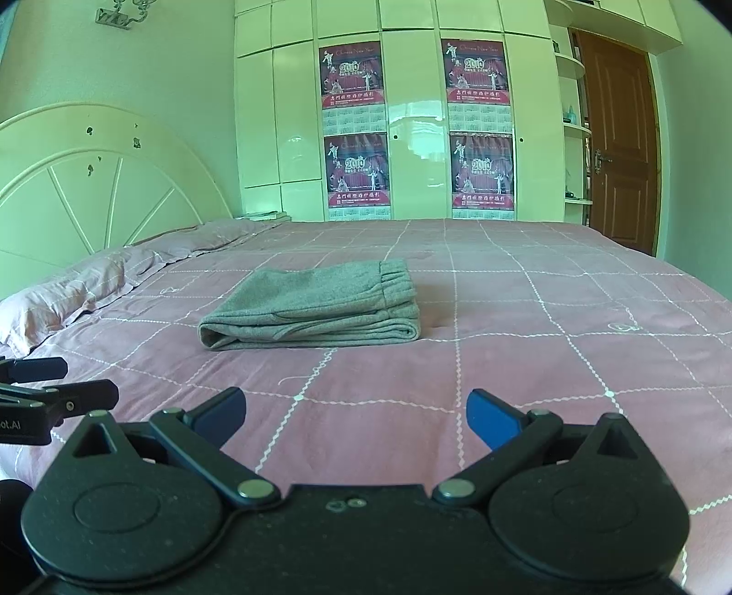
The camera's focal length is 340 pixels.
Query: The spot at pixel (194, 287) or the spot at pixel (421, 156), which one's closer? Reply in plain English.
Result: The closer one is the spot at pixel (194, 287).
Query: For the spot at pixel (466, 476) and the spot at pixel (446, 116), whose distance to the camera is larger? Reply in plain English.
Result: The spot at pixel (446, 116) is farther.
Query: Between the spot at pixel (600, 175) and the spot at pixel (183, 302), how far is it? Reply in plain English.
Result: That's roughly 9.1 ft.
